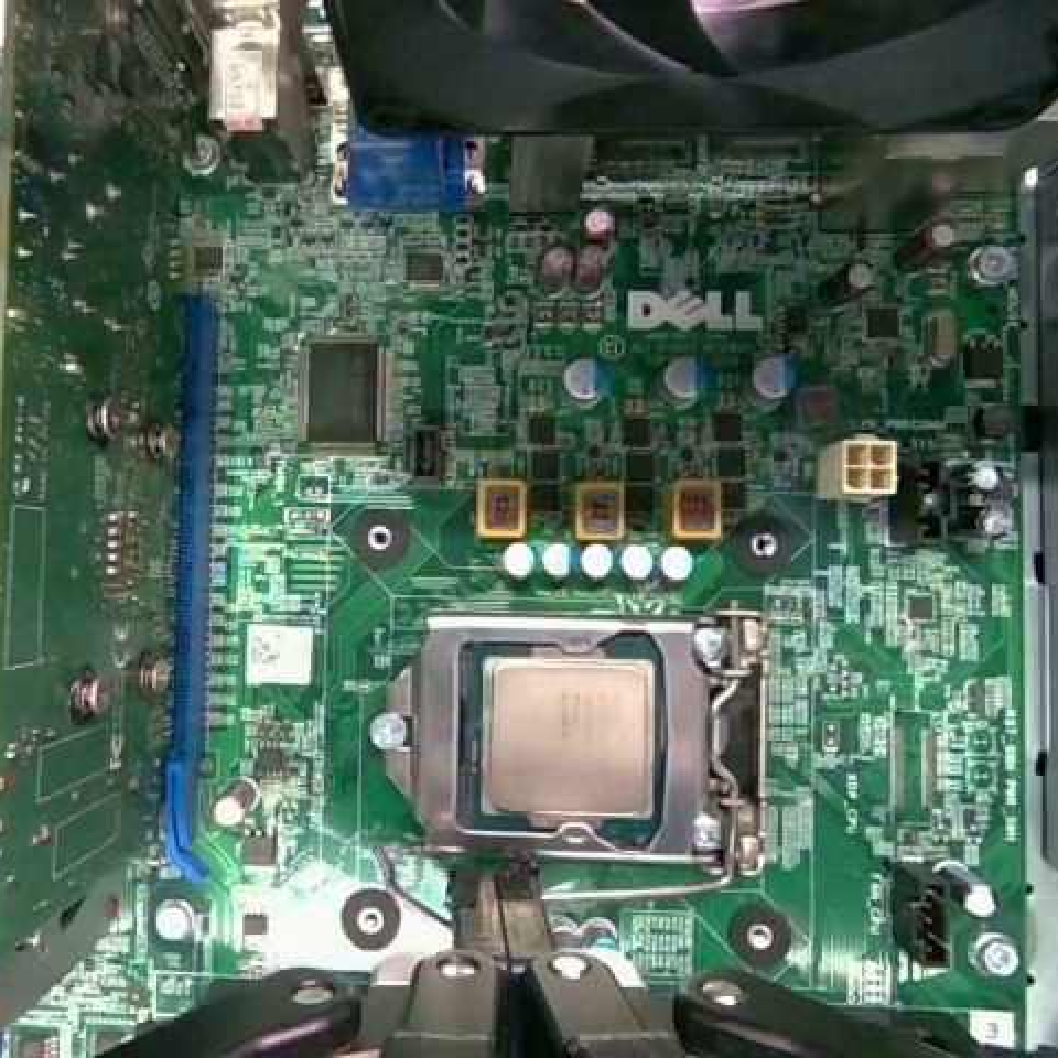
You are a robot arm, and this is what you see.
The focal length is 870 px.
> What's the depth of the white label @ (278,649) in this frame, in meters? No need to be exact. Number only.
0.17
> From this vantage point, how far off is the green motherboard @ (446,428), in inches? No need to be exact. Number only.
7
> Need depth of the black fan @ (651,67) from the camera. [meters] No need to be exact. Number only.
0.12
